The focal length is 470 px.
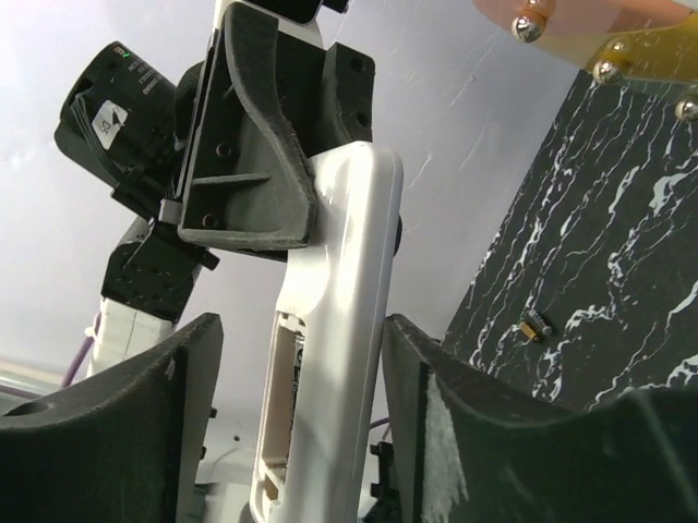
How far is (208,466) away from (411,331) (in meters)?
0.658

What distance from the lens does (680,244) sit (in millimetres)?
420

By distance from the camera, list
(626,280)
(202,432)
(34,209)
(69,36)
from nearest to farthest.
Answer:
(202,432)
(626,280)
(69,36)
(34,209)

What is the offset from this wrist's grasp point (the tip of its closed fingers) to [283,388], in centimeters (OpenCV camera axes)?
(-0.6, 2.2, 0.5)

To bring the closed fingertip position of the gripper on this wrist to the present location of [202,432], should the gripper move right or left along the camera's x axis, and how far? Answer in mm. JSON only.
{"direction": "left", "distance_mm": 24}

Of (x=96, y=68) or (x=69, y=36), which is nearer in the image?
(x=96, y=68)

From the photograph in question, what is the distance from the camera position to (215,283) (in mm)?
751

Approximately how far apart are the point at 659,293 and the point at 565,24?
0.246 meters

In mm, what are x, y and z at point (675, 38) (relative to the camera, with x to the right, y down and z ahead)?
(180, -123, 270)

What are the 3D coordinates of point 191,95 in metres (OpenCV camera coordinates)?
(-0.087, -0.092, 0.257)

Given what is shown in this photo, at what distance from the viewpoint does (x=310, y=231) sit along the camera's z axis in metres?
0.135

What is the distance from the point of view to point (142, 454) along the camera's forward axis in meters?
0.081

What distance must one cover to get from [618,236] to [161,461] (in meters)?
0.509

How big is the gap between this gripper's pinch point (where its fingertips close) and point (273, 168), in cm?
5.4

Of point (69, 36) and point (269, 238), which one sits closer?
point (269, 238)

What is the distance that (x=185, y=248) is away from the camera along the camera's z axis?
0.965 feet

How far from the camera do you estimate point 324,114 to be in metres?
0.208

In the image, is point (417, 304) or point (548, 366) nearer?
point (548, 366)

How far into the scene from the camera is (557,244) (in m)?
0.584

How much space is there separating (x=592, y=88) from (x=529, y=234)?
19.8 cm

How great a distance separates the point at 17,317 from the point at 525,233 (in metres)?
0.814

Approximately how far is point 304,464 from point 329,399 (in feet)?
0.071

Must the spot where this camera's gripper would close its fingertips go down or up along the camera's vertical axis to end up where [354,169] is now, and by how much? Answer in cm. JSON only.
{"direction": "up", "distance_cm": 4.5}

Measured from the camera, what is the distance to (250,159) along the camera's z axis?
0.182m

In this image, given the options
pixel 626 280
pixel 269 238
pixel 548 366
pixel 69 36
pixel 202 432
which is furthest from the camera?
pixel 69 36

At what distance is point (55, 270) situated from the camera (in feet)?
2.404

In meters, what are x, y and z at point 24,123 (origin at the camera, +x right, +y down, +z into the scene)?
(-0.464, -0.197, 0.647)
